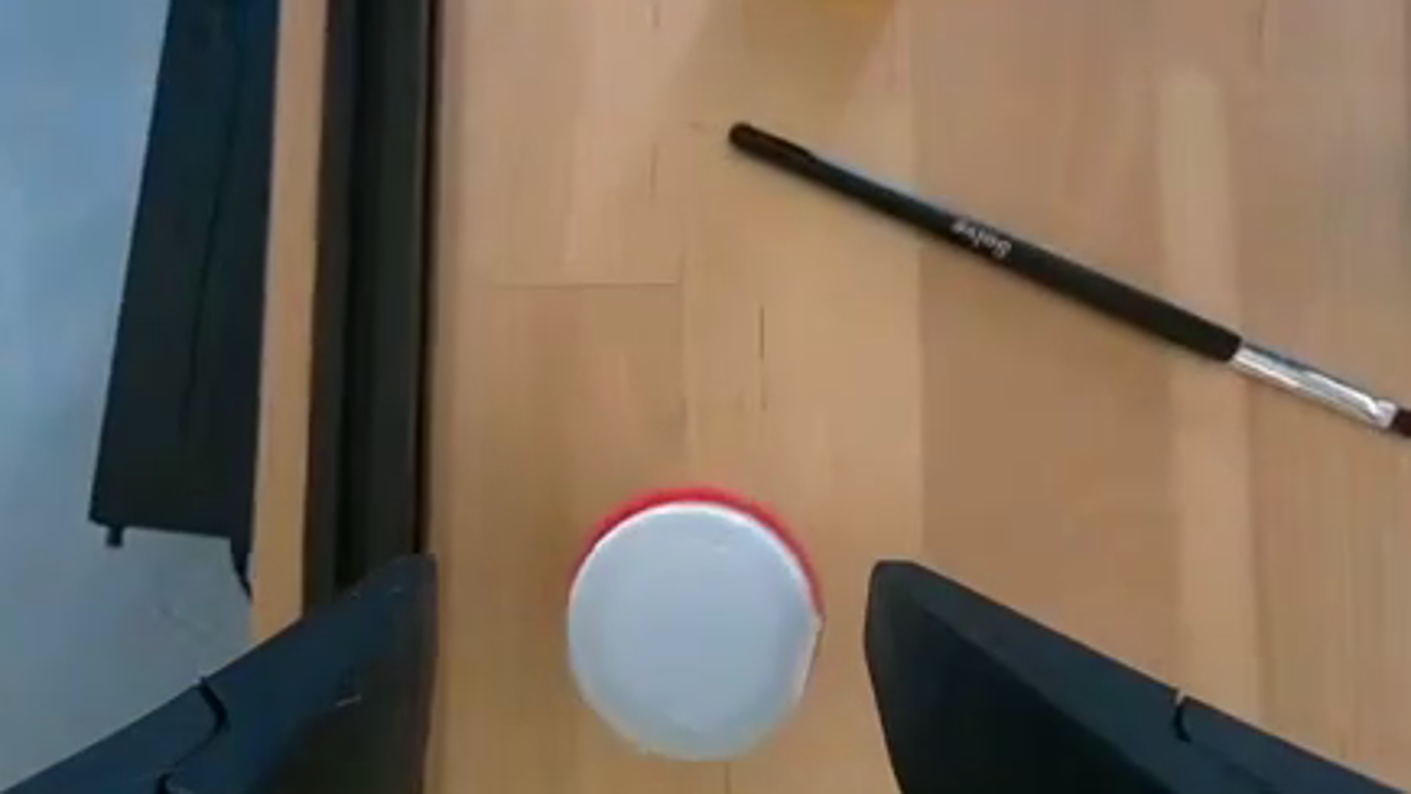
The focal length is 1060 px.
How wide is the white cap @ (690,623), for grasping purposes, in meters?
0.026 meters
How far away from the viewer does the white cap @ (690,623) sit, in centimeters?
11.0 centimeters
